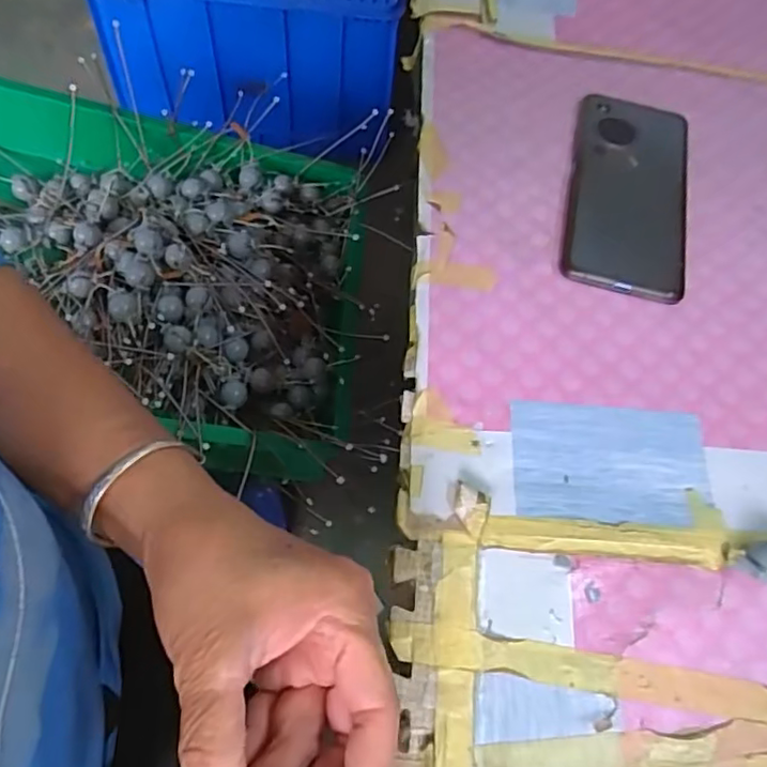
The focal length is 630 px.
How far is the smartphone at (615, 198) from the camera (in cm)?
41.9
